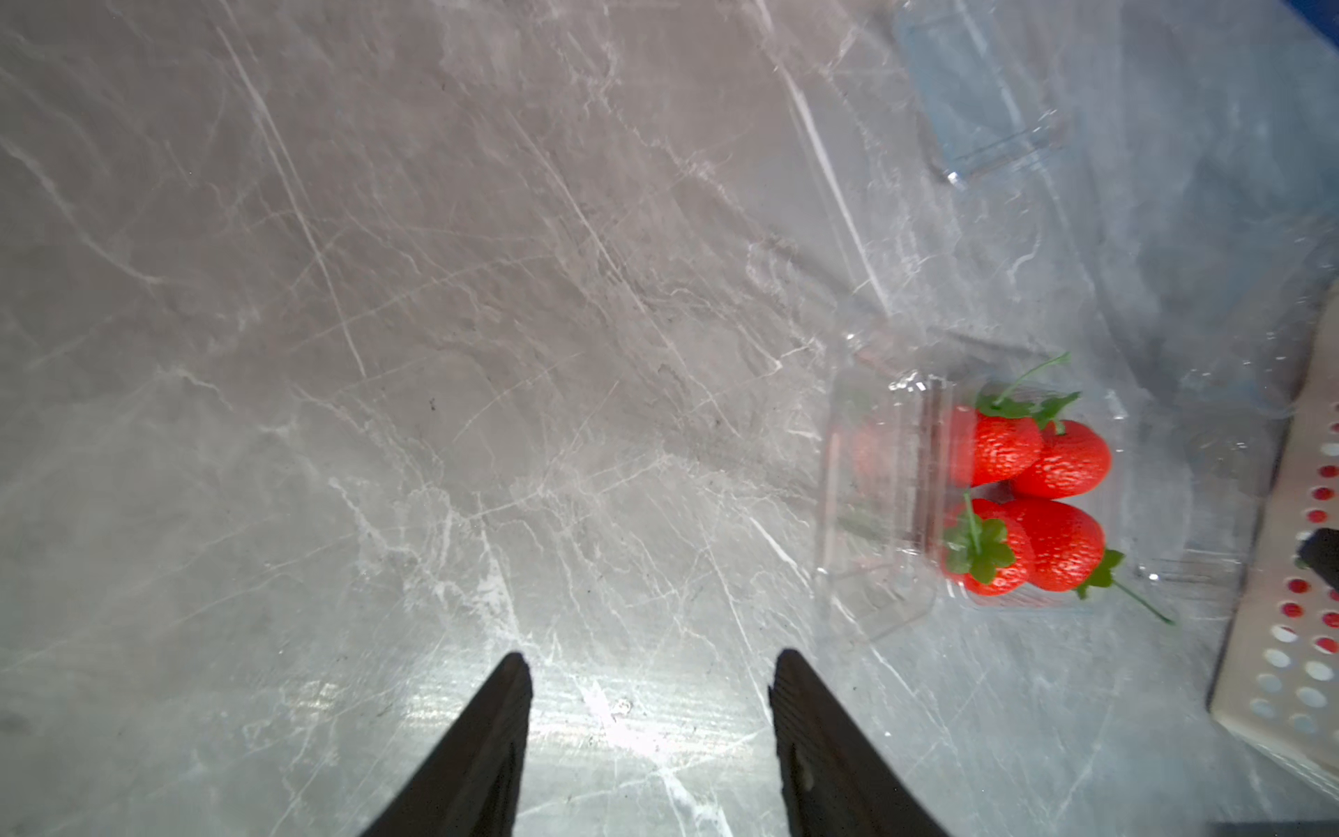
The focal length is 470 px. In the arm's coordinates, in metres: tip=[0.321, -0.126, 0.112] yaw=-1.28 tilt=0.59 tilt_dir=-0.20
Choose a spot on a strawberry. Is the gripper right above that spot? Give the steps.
Strawberry: at (1071, 466)
Where the gripper would land: (584, 554)
Gap right in the image ≈ 0.224 m
Gap up in the image ≈ 0.030 m
Image right, in the arm's axes = (cos(yaw), sin(yaw)) = (cos(-1.28), sin(-1.28)) = (0.287, -0.958)
Image up, in the arm's axes = (-sin(yaw), cos(yaw)) = (0.958, 0.287)
Move = gap right × image right + gap up × image up = 0.224 × (0.287, -0.958) + 0.030 × (0.958, 0.287) = (0.093, -0.206) m
Target = tip + move = (0.321, -0.126) + (0.093, -0.206) = (0.414, -0.332) m
Distance to move = √(0.093² + (-0.206)²) = 0.226 m
Lined up (within 0.02 m)? 0.226 ≥ 0.02, so no
